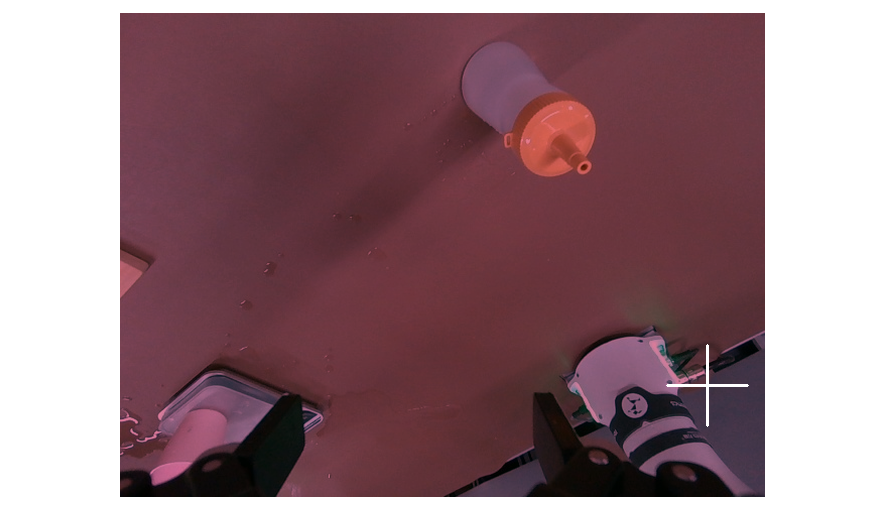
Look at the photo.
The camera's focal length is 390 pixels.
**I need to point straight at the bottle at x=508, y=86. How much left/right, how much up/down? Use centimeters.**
6.1 cm right and 17.3 cm up

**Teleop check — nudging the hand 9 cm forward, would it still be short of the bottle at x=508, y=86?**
yes

